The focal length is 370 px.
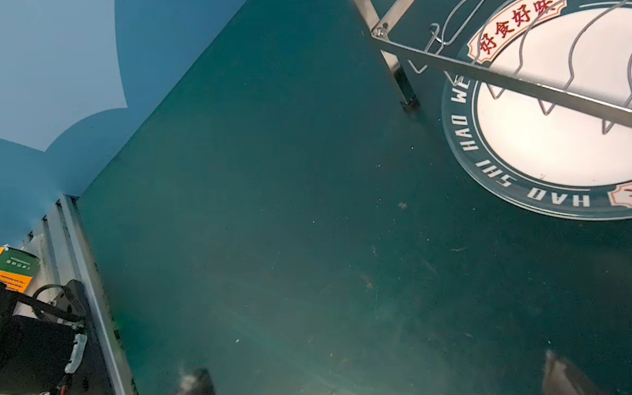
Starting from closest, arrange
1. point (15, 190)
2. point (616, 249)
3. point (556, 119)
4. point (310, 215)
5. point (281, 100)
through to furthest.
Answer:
point (616, 249) < point (556, 119) < point (310, 215) < point (281, 100) < point (15, 190)

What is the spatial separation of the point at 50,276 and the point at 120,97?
0.883 ft

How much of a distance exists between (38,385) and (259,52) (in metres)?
0.421

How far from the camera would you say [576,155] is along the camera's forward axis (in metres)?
0.217

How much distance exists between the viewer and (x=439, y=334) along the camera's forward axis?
229 millimetres

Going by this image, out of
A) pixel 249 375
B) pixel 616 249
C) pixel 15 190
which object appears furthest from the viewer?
pixel 15 190

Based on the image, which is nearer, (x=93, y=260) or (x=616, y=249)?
(x=616, y=249)

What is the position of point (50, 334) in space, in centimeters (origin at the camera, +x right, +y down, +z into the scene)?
(-24.7, 12.0, 40.0)

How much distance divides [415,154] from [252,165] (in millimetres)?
195

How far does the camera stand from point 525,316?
8.04 inches

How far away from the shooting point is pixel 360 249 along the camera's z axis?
0.291 metres

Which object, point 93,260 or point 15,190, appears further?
point 15,190

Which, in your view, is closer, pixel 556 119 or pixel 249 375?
pixel 556 119

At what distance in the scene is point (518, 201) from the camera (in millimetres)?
213

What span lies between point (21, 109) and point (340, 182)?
0.523 m

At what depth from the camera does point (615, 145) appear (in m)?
0.206

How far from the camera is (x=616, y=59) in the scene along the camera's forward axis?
0.224 metres

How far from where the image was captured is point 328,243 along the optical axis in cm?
31.2

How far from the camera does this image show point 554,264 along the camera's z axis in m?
0.205

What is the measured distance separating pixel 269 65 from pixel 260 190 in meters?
0.192

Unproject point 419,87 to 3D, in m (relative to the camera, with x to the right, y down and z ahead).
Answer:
(0.098, -0.097, 0.330)

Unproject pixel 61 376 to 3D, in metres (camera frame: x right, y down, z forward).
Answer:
(-0.239, 0.159, 0.406)

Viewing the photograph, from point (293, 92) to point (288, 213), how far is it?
0.517ft
